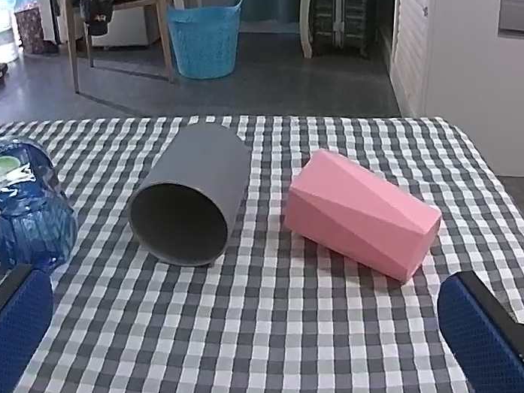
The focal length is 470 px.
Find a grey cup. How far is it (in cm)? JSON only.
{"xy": [216, 158], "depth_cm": 33.8}
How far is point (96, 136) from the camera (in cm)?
50.6
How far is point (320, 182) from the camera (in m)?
0.309
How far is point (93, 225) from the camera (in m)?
0.365
